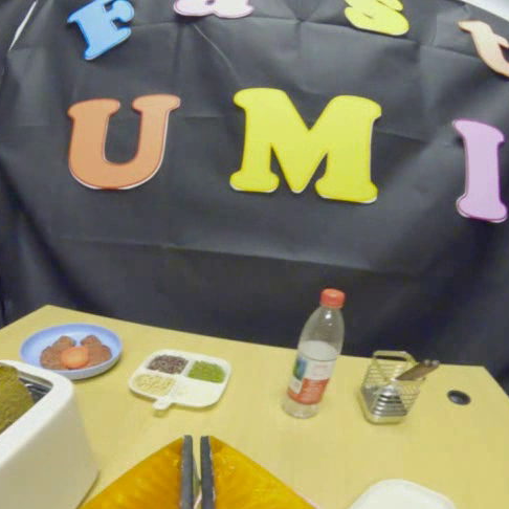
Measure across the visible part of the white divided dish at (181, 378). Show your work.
Physical size ≈ 16.6 cm
Edge pixels: (132, 380), (228, 380)
Size in the image = 228 - 132 = 96 px
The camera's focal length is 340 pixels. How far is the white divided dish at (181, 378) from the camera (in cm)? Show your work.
Depth = focal length · physical size / size in the image = 340 · 16.6 / 96 = 58.8 cm
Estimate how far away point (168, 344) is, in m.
0.73
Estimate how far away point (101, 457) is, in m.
0.37
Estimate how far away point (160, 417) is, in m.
0.47
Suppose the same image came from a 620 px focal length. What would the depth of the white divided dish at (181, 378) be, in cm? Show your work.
Depth = focal length · physical size / size in the image = 620 · 16.6 / 96 = 107.2 cm
